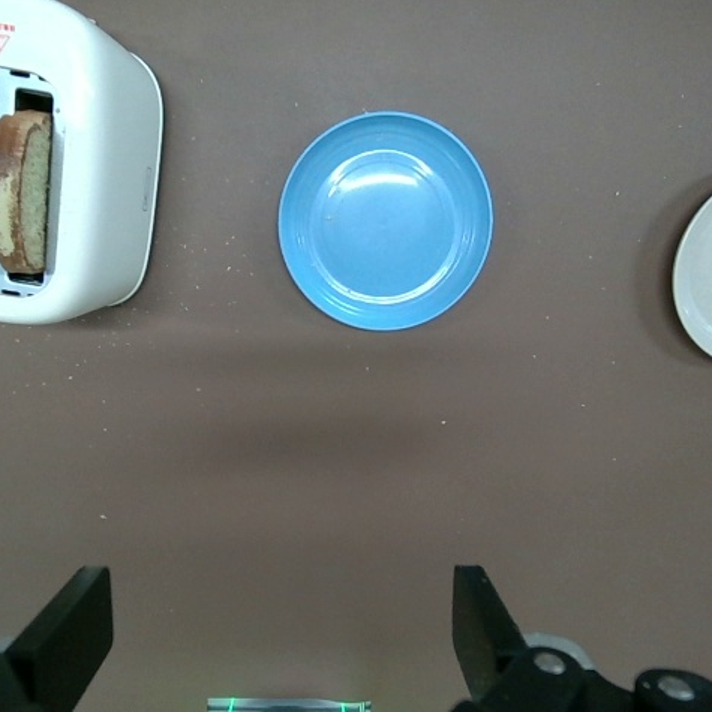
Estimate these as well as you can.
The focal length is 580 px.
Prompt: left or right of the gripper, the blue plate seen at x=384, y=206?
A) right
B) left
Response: A

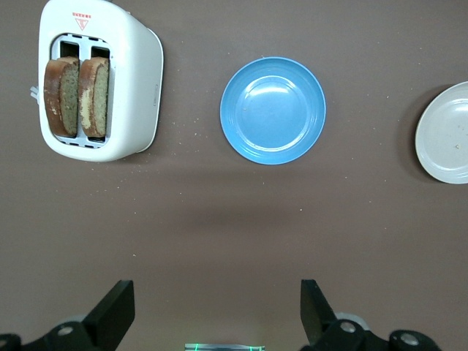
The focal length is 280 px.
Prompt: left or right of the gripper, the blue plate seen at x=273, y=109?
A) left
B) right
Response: B

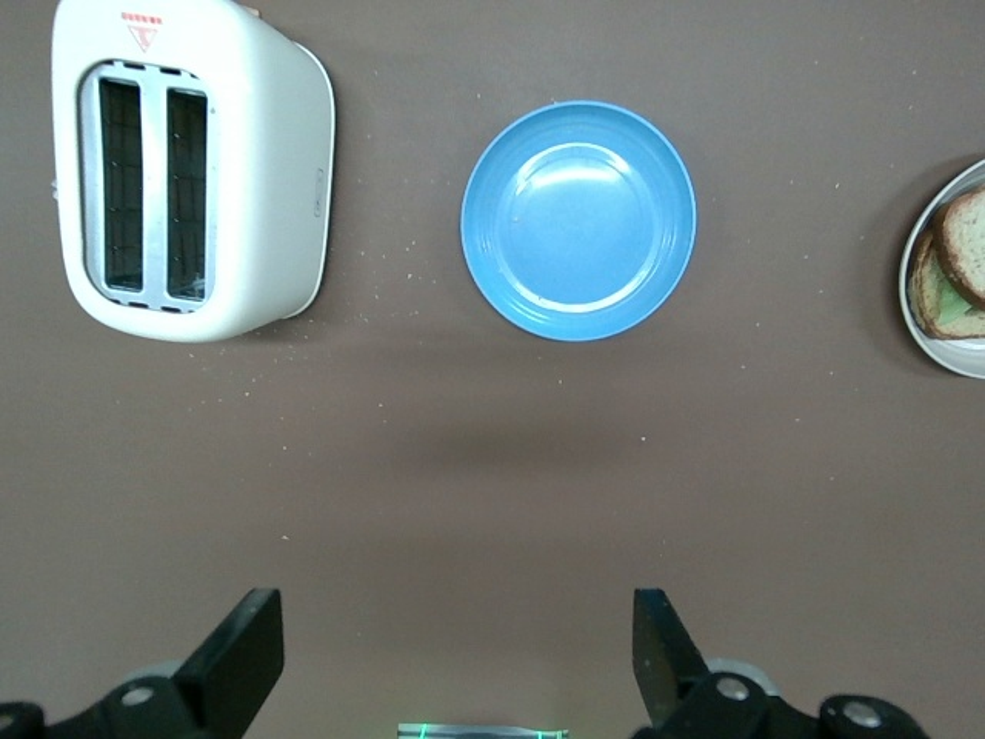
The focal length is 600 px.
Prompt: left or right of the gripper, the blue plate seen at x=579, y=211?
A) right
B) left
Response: A

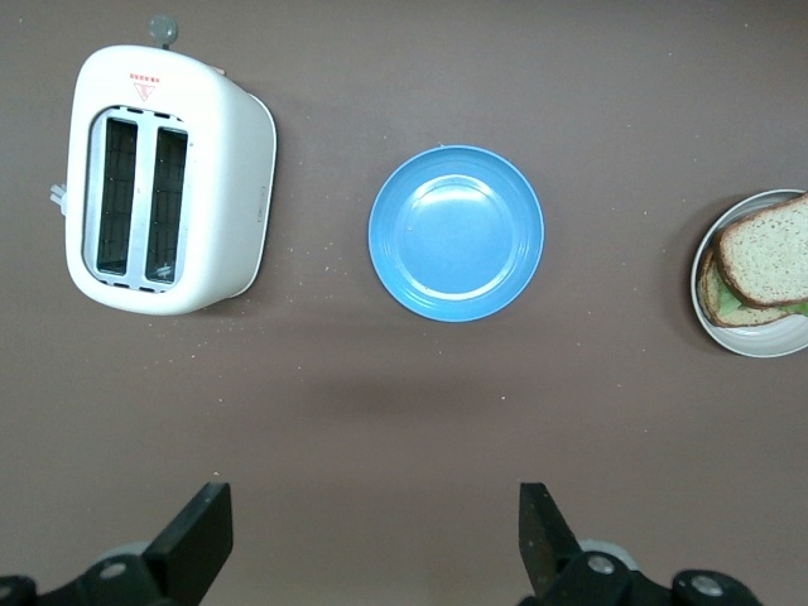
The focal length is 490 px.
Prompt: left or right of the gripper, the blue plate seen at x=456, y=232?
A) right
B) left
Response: A

